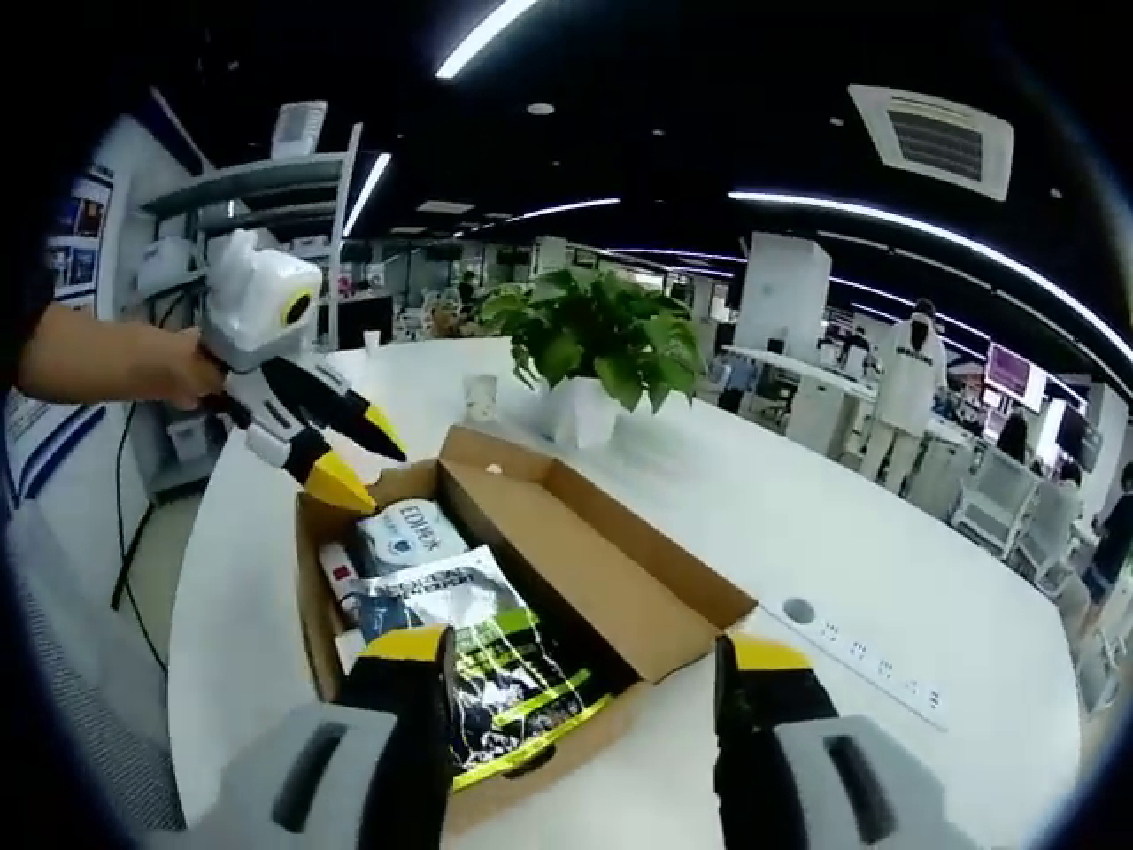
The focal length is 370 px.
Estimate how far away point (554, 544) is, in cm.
30.4
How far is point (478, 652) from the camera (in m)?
0.20
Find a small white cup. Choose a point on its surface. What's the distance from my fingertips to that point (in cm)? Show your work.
Where the fingertips would meet: pixel (614, 611), depth: about 12.8 cm
Small white cup: pixel (478, 385), depth: about 67.3 cm
Forward = object depth - fingertip depth = 67.3 - 12.8 = 54.5 cm
Right of the fingertips: about -20.7 cm
Down from the fingertips: about -19.4 cm
Distance = sqrt(forward^2 + right^2 + down^2) = sqrt(54.5^2 + (-20.7)^2 + (-19.4)^2) = 61.4 cm
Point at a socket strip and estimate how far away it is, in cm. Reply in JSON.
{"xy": [797, 615], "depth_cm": 32.5}
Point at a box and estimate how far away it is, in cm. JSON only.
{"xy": [576, 553], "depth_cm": 31.4}
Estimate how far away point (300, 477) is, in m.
0.17
